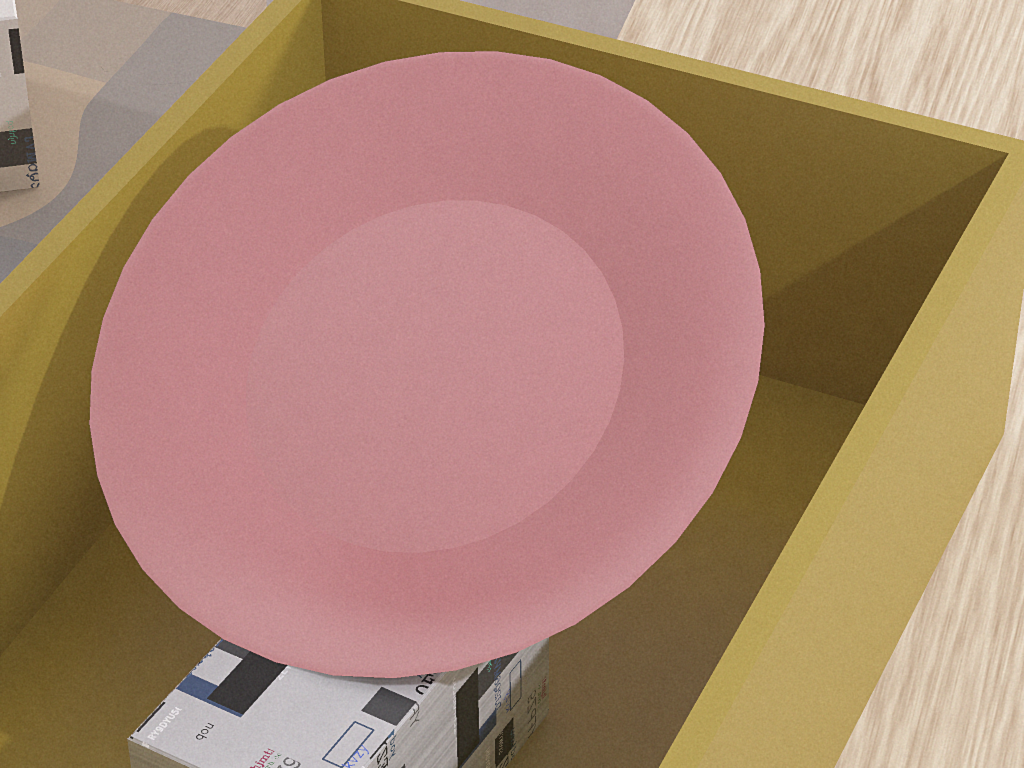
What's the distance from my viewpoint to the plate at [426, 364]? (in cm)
85.9 cm.
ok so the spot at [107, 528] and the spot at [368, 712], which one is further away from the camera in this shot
The spot at [107, 528].
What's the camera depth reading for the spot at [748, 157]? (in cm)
95.9 cm.
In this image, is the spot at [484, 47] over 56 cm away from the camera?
Yes.
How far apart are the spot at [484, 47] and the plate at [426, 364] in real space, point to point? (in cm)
16.2 cm.
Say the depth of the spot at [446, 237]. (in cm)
87.7 cm.
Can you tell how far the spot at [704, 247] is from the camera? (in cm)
84.0 cm.
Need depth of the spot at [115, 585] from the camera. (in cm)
93.6 cm.
